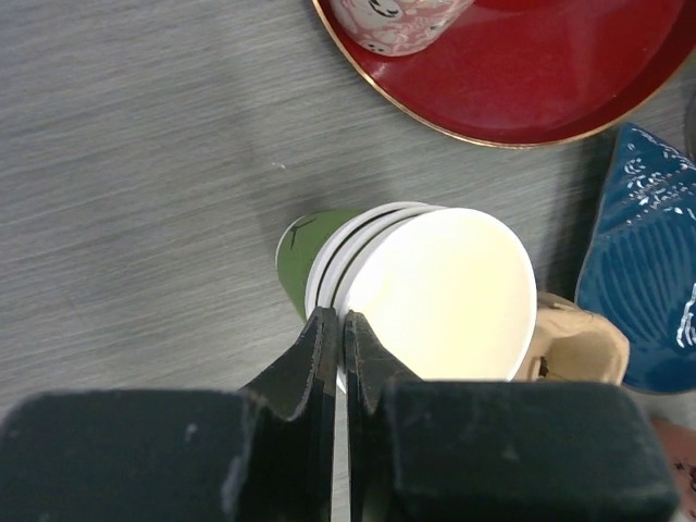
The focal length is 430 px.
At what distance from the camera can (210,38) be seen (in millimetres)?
274

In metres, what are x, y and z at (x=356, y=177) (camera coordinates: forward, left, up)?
(0.302, -0.005, 0.060)

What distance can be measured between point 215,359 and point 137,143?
15.9cm

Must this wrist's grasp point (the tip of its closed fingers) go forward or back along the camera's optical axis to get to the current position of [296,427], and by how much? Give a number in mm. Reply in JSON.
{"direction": "back", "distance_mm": 105}

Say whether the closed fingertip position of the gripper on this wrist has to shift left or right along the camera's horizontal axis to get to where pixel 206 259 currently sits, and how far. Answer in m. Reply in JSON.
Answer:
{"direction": "left", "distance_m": 0.097}

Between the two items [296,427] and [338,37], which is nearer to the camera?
[296,427]

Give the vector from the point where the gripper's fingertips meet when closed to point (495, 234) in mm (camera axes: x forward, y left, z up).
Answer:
(11, -58, 29)

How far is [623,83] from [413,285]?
0.24 m

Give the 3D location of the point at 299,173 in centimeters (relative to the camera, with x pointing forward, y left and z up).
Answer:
(29.6, 3.4, 6.2)

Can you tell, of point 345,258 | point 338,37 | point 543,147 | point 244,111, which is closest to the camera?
point 345,258

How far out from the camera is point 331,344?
0.11 m

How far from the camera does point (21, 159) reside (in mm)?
272

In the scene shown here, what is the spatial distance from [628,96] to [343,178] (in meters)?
0.21

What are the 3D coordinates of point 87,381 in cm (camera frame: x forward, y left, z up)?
(30.3, 18.8, -8.5)

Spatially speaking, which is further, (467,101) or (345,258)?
(467,101)

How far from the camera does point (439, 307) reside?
0.664 feet

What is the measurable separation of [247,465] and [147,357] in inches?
12.10

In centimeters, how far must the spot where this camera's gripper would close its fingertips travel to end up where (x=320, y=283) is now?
1.7

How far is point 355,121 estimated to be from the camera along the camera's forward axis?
0.967ft

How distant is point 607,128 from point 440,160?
13.2 cm

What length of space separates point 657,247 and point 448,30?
223mm

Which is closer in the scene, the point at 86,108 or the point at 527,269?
the point at 527,269

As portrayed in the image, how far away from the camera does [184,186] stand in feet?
0.95

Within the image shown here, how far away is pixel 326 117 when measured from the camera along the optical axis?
0.958ft

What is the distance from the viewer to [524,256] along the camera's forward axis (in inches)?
6.46

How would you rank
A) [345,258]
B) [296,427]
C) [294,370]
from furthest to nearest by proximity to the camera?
1. [345,258]
2. [294,370]
3. [296,427]

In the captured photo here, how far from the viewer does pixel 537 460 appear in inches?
1.19
